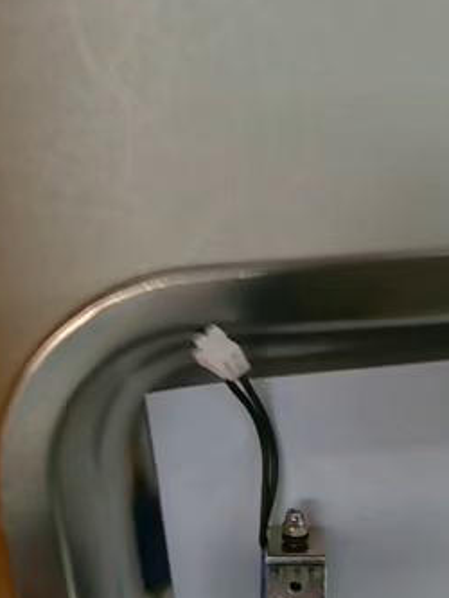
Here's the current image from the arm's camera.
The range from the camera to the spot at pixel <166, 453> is 154 millimeters.
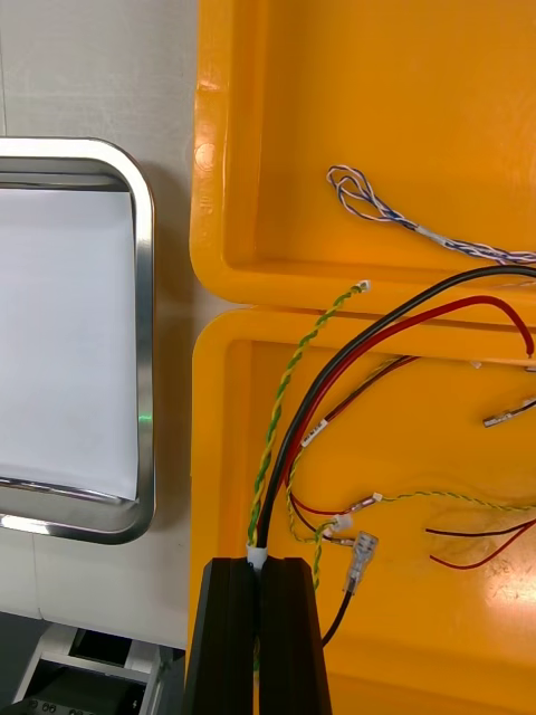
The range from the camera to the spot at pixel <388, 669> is 325 millimeters.
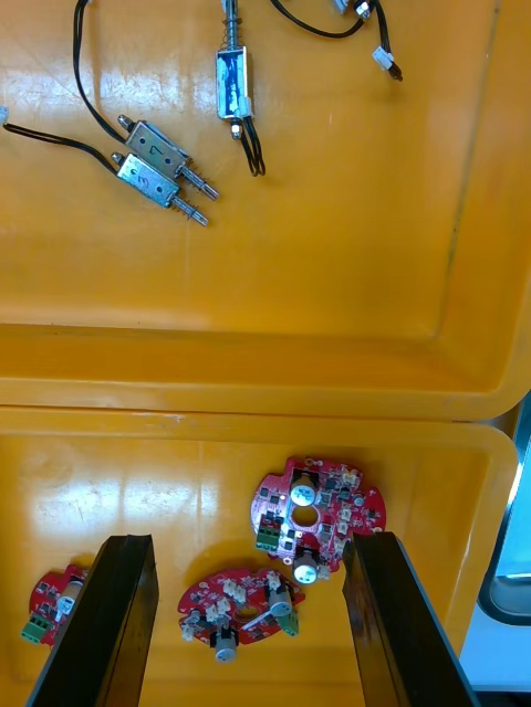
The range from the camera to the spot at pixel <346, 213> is 242 millimeters.
